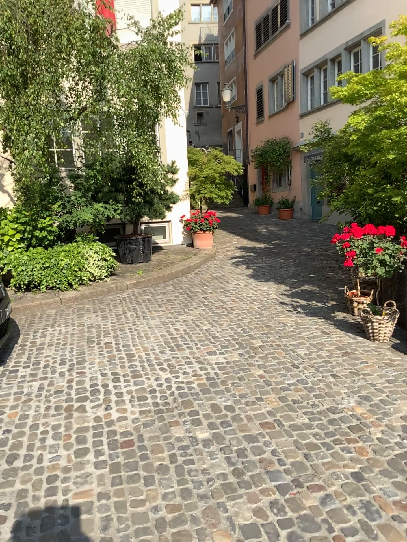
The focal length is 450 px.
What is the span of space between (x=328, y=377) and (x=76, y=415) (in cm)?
192

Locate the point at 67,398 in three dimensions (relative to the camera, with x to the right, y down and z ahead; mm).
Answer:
(-1004, 947, 3312)

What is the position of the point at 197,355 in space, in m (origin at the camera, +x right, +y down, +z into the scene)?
(-0.07, 0.79, 4.10)

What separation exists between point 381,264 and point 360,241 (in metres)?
0.36

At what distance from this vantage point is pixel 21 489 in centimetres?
233

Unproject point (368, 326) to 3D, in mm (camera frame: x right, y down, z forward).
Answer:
(1594, 549, 4363)

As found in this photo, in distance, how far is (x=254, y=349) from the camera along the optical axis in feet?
13.8

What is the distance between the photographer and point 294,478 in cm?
234

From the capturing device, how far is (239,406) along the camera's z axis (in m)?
3.13

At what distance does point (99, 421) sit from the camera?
297 centimetres

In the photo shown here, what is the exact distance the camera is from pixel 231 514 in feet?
6.91

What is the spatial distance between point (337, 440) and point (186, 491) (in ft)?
3.20

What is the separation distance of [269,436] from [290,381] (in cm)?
83

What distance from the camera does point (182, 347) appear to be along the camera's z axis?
4.34 meters

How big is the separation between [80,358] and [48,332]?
1.03 meters

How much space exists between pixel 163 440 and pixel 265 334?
210cm

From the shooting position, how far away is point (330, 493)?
7.31ft

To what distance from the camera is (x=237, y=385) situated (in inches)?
137
